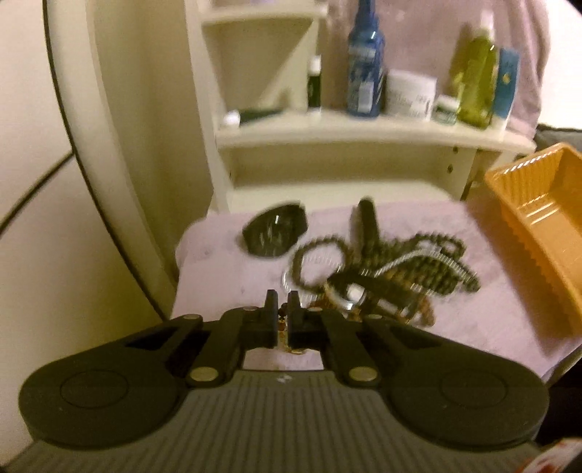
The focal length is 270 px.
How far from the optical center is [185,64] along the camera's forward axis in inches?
11.27

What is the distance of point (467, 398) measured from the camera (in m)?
0.042

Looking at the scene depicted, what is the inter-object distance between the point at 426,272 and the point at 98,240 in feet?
1.416

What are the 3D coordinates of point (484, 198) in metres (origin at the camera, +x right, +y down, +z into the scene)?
(0.303, -0.050, 0.327)

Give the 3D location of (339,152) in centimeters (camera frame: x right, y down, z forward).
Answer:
(8.0, -11.5, 37.7)

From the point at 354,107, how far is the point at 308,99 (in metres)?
0.053

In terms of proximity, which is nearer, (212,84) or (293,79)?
(212,84)

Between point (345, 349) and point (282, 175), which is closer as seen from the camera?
point (345, 349)

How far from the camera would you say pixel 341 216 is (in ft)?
0.985

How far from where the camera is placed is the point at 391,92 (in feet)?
0.893

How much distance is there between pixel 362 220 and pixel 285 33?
0.241 metres

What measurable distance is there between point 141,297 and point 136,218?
17.7cm

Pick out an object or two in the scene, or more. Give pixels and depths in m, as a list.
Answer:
- black watch (275, 233): 0.250 m
- curved white panel (94, 181): 0.324 m
- mauve cloth (226, 277): 0.242 m
- cream shelf (364, 135): 0.267 m

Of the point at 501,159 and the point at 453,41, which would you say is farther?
the point at 501,159

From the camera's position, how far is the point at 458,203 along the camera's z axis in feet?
1.032

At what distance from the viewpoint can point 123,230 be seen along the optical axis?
0.391 metres

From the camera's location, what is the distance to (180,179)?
0.409 metres

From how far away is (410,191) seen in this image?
1.151 feet
